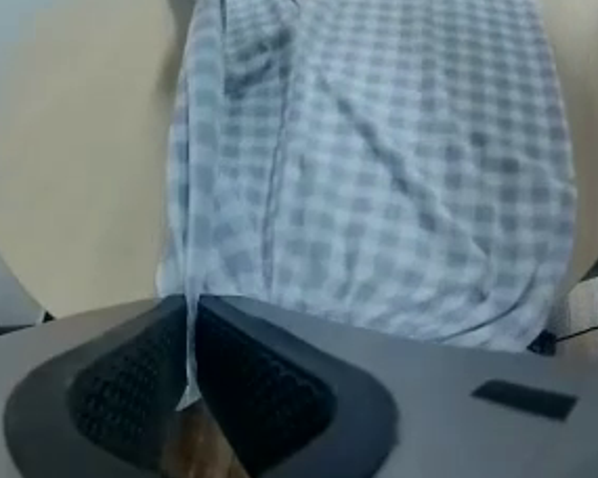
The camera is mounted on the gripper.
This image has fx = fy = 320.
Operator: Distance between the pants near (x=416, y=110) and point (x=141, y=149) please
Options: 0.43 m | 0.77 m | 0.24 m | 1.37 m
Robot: 0.24 m
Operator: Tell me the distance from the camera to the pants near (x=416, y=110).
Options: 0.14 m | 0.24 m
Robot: 0.24 m
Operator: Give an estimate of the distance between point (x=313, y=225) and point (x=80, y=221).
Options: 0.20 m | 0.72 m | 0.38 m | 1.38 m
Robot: 0.20 m
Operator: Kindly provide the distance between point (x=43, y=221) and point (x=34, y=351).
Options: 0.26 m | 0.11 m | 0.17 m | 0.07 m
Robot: 0.26 m
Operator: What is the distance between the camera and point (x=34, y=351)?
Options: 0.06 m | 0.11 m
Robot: 0.06 m
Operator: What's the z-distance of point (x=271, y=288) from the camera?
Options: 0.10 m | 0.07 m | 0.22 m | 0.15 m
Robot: 0.22 m
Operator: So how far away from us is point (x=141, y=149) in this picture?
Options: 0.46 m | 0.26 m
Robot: 0.26 m
